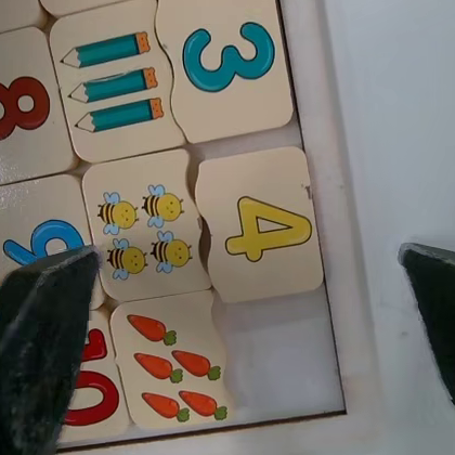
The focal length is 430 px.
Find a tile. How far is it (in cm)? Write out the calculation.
Pixel: (255, 195)
Opposite edges: (247, 154), (270, 295)
Span in the image = √((270 - 247)² + (295 - 154)²) = 143 px
Real span ≈ 3.6 cm
Distance from the camera = focal length · real span / span in the image = 430 · 3.6 / 143 = 10.8 cm
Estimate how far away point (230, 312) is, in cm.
11.2
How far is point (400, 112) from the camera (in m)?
0.10
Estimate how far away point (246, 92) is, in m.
0.10
